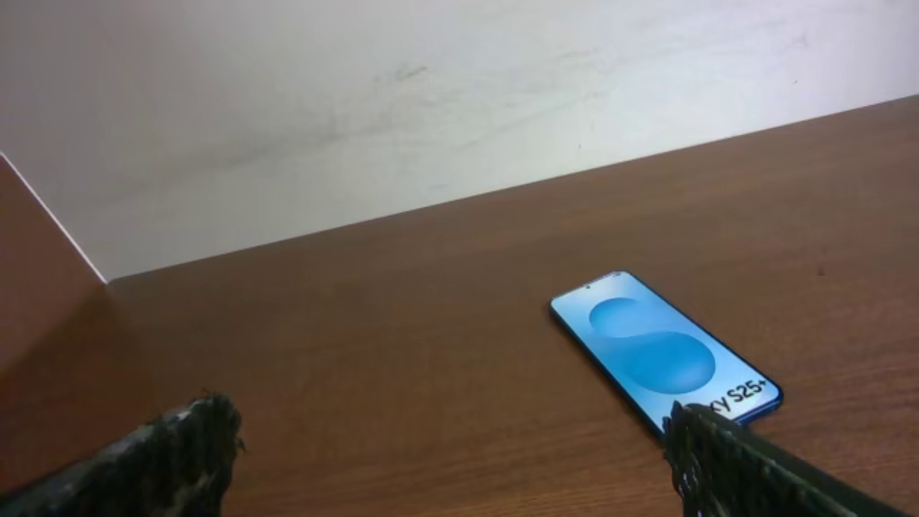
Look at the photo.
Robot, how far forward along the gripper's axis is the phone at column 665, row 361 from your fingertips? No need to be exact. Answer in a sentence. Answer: Depth-wise, along the approach, the phone at column 665, row 361 lies in front of the fingers by 17 cm.
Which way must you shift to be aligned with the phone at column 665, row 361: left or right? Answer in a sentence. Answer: The phone at column 665, row 361 is positioned to the gripper's right.
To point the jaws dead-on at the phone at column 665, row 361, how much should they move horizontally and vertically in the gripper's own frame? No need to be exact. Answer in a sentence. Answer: The alignment correction needed for the phone at column 665, row 361 in the tool frame is 13 cm right and 12 cm down.
